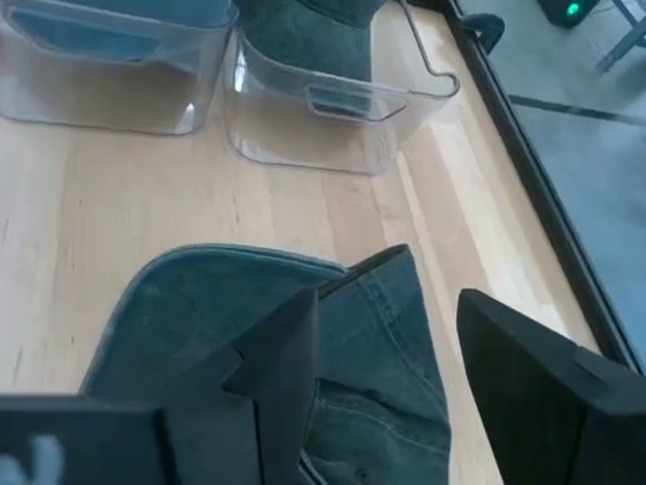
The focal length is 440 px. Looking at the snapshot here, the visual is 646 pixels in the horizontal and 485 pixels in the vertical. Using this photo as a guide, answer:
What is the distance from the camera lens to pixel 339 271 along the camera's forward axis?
0.864 ft

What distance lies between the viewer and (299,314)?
3.55 inches

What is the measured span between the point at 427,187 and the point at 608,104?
2.980 meters

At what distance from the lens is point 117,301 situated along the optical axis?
0.267m

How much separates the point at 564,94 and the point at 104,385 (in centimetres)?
295.6

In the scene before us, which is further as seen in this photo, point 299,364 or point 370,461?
point 370,461

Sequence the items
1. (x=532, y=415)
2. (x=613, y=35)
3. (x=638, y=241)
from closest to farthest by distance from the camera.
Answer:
(x=532, y=415)
(x=638, y=241)
(x=613, y=35)

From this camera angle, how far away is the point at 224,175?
340mm

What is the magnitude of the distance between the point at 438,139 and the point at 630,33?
10.881 ft

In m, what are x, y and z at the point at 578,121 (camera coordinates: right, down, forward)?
(1.472, -0.695, 2.437)

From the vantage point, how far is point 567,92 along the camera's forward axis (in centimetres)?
258.1

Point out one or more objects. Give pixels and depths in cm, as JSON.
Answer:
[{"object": "black frame rail", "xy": [549, 231], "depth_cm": 43.7}, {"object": "cloth", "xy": [213, 301], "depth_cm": 25.4}]

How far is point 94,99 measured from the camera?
1.083ft

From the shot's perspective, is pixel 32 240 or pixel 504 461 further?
pixel 32 240

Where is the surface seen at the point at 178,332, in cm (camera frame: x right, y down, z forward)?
(-8.1, 5.1, 25.1)

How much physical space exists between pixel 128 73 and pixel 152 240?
0.151 m

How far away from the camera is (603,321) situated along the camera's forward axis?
38.7 cm

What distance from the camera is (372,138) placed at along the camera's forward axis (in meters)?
0.419
